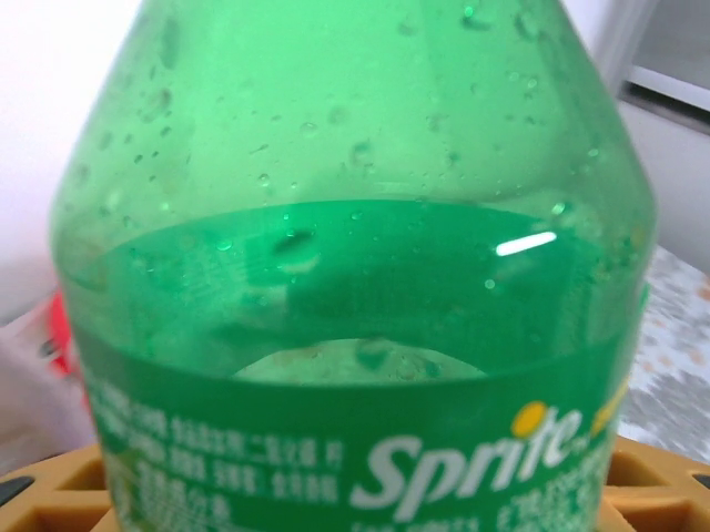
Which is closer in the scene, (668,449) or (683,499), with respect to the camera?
(683,499)

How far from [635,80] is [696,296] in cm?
40.9

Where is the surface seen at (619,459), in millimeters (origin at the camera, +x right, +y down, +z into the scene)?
(42, 30, 67)

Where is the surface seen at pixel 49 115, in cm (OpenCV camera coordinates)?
(-30.2, -15.1, 43.4)

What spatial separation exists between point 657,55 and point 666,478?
36.69 inches

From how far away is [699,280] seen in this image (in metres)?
0.681

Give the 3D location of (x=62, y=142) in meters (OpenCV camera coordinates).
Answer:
(-0.302, -0.130, 0.454)

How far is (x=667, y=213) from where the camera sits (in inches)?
32.75

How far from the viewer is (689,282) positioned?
2.228 ft

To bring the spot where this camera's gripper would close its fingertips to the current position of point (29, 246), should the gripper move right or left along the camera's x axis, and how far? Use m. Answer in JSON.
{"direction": "left", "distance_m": 0.374}

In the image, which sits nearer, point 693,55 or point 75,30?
point 75,30

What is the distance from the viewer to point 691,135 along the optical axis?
758 mm

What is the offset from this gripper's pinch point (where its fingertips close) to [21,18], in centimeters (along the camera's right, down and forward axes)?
(-29.1, -25.3, 28.8)

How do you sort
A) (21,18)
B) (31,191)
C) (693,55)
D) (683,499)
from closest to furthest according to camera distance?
(683,499) → (21,18) → (31,191) → (693,55)

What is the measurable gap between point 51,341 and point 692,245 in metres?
1.039

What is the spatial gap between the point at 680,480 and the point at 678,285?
771 mm

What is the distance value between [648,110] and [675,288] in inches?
13.91

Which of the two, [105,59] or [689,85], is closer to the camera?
[105,59]

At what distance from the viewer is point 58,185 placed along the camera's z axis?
1.567ft

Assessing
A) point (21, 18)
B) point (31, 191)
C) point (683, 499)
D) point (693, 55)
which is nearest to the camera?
point (683, 499)

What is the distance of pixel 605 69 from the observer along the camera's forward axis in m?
0.783

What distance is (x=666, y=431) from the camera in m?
0.503

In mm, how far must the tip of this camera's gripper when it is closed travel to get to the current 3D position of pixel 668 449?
560

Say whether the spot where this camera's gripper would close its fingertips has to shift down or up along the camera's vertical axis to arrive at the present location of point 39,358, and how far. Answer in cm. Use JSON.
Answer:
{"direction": "down", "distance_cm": 7.1}

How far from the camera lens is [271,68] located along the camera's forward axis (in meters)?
0.250

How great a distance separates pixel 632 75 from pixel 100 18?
85.1cm

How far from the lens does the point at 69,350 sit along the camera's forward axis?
481 mm
